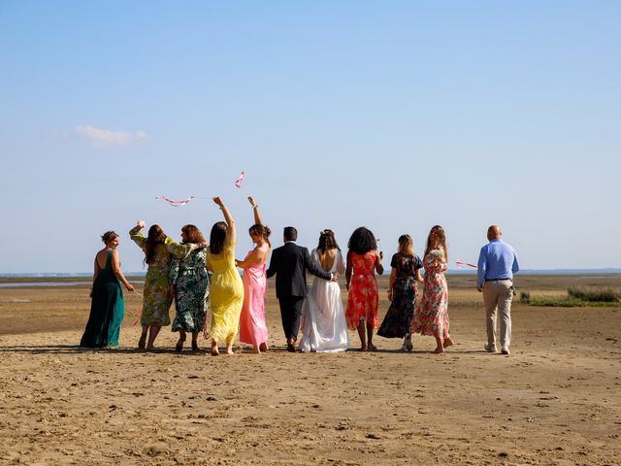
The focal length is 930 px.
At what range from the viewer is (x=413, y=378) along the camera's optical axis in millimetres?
11312

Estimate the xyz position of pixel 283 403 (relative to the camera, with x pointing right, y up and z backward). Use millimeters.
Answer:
(-267, -1704, -9281)

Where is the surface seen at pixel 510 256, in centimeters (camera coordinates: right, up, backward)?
(307, -36, -1420)

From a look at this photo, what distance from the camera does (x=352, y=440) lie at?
7504 millimetres

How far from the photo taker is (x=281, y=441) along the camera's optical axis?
7.44 metres

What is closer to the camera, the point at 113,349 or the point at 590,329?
the point at 113,349

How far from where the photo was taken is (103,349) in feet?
48.2

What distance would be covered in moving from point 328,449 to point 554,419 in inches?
96.6

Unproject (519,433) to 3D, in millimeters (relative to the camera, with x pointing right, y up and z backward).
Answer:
(1760, -1686, -7805)

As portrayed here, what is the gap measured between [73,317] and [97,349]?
34.5 feet

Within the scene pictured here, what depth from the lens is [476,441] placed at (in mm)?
7484

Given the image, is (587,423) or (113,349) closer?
(587,423)

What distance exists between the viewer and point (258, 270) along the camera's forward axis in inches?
548

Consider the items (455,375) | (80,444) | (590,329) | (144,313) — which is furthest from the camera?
(590,329)

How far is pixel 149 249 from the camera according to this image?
14062mm

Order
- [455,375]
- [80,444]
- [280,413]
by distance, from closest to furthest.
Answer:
[80,444] < [280,413] < [455,375]

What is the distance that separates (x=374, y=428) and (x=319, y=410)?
1023 millimetres

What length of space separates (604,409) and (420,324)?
17.0ft

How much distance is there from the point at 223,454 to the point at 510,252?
8.27 m

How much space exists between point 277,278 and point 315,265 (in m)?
0.62

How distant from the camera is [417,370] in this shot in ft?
39.8

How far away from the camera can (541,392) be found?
400 inches

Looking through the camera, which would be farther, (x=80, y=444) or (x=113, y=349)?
(x=113, y=349)
